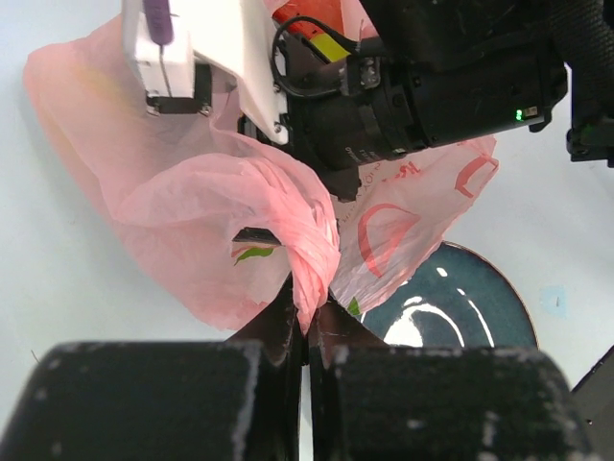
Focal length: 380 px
### does the bag seen at (x=309, y=252) exceed 6 cm in distance from the camera
Answer in JSON.
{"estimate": true}

### How far is the point at (x=177, y=104) from me, looking through this camera (centimeters)? Answer in JSON.
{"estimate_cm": 13.9}

### Distance from camera: which is greater, the point at (x=35, y=321) or the point at (x=487, y=192)? Answer in JSON.
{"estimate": "point at (x=487, y=192)"}

### depth from camera for the point at (x=507, y=160)
Give it in centimeters. Answer in JSON.
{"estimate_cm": 42.4}

### what is distance of the point at (x=100, y=56) to the camera
Give it in centimeters. Answer in JSON.
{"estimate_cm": 31.2}

